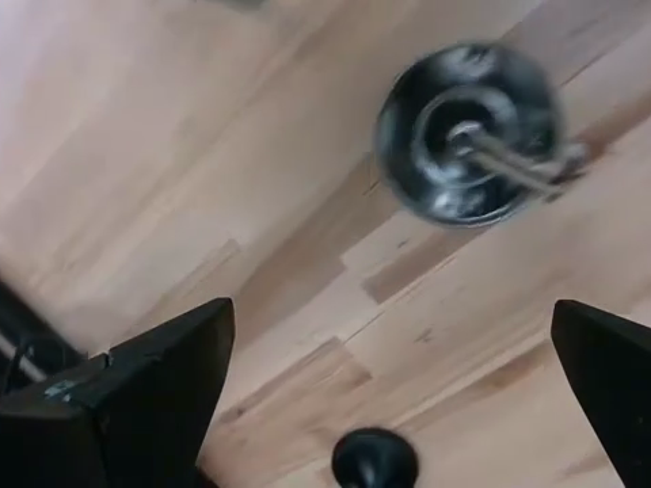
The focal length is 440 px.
Q1. Which is further into the scene, the surface at (346,423) or the surface at (246,140)?
A1. It's the surface at (346,423).

Q2. Which is further into the scene, the surface at (26,130) or the surface at (503,205)?
A2. It's the surface at (26,130).

Q3. camera to the surface at (616,243) distance pls
[m]
A3. Approximately 0.263 metres.

Q4. Checking: how far is the surface at (521,255) from my camera right now? [m]
A4. The camera is 0.276 metres from the surface at (521,255).

